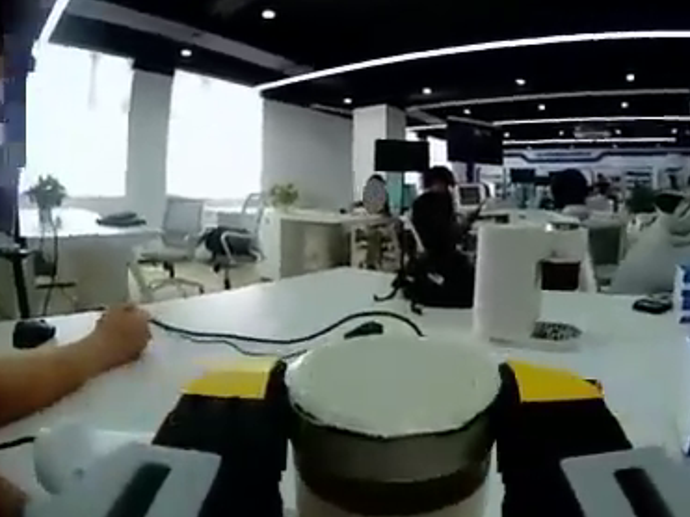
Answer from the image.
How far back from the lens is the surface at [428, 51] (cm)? Close to 408.1 centimeters.
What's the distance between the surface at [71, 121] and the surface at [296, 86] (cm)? ~340.2 centimeters
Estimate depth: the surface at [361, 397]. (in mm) Roughly 93 millimeters.
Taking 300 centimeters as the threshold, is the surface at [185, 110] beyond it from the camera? yes
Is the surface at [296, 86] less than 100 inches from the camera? no
